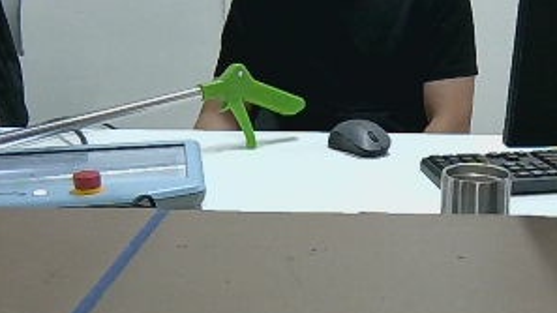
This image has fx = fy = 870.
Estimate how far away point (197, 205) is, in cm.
97.7
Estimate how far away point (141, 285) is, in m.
0.535
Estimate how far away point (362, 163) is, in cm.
118.2
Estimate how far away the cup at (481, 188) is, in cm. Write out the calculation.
Real span ≈ 5.6 cm
Edges: (441, 188), (511, 188)
Span in the image = 511 - 441 = 70 px
Distance = focal length · real span / span in the image = 870 · 5.6 / 70 = 69.6 cm
